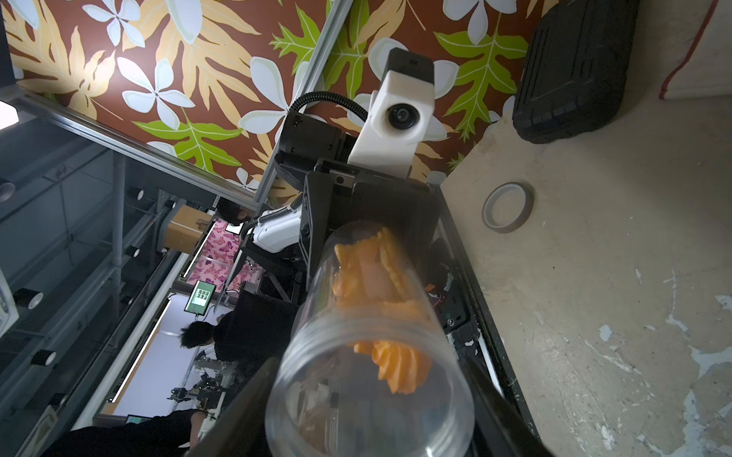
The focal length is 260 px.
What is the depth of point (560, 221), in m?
0.392
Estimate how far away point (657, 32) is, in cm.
36.9
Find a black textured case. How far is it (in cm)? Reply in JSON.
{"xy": [573, 83], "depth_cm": 38.0}
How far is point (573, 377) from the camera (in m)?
0.313
